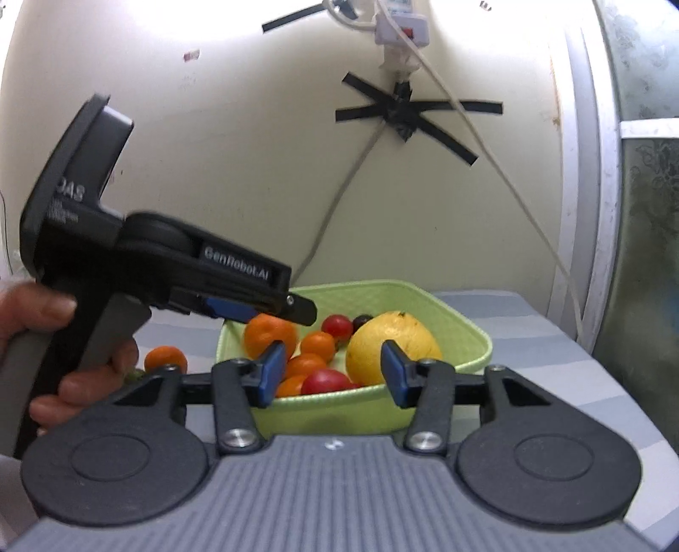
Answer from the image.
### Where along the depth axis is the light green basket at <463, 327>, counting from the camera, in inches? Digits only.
8.5

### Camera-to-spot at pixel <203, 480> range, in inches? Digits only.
1.7

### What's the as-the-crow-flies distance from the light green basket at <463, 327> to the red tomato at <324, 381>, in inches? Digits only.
4.4

